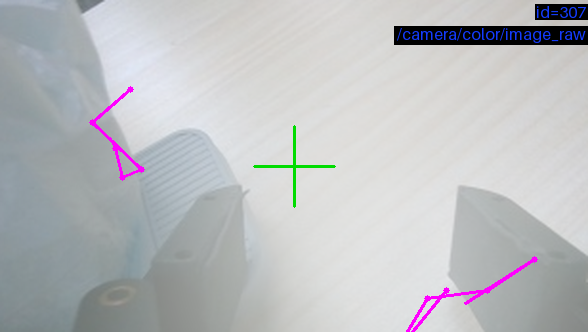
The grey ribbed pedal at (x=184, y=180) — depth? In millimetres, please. 145 mm
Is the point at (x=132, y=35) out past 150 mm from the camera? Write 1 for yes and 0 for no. 1
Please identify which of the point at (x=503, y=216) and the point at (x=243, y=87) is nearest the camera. the point at (x=503, y=216)
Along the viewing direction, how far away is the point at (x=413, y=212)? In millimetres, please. 137 mm
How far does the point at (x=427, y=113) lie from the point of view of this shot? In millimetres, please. 161 mm
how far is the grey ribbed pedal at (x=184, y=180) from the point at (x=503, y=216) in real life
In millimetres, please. 103 mm
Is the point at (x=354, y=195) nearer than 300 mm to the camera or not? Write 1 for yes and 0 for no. 1
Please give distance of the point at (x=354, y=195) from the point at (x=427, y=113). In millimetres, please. 45 mm
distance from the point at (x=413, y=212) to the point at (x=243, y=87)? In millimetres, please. 108 mm
